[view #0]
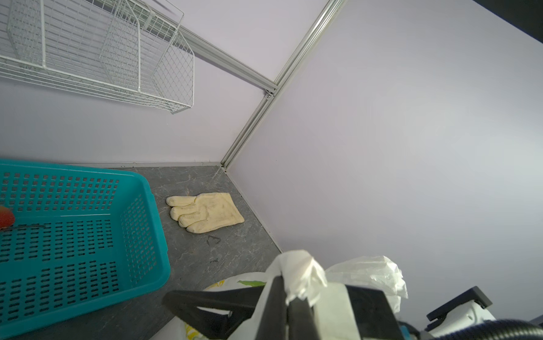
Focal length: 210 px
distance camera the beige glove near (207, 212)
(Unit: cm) 69.1
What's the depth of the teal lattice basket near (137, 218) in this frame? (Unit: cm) 47.2
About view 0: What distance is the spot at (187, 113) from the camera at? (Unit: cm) 67.9
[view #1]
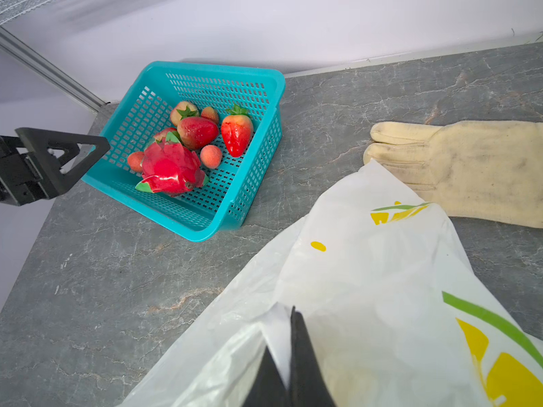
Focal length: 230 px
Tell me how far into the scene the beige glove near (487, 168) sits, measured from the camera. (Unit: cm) 27.7
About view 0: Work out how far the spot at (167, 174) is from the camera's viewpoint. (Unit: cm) 71.2
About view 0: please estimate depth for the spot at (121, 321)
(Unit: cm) 39.2
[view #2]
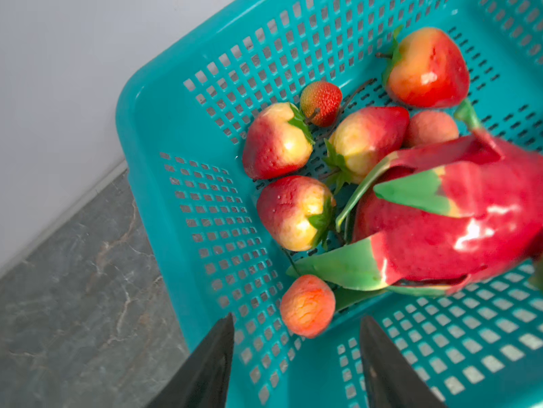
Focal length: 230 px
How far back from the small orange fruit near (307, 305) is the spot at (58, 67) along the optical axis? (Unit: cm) 5.1
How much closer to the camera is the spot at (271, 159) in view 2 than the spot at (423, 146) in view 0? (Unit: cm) 42.0
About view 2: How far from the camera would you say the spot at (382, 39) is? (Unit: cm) 20.8
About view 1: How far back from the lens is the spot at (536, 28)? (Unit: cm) 31.9
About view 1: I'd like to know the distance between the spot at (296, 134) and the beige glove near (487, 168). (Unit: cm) 28.5
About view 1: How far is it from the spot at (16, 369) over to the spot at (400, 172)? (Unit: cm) 78.5
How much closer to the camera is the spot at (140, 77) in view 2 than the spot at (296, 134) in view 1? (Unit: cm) 24.8
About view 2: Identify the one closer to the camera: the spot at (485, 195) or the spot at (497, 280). spot at (485, 195)
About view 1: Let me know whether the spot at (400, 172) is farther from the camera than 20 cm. yes
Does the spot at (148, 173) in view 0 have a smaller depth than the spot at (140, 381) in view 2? no
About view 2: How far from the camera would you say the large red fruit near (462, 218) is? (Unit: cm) 10.7
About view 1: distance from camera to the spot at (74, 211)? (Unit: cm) 60.4
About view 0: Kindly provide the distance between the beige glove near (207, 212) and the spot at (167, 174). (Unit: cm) 18.2
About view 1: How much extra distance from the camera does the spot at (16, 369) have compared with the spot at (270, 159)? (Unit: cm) 8.2
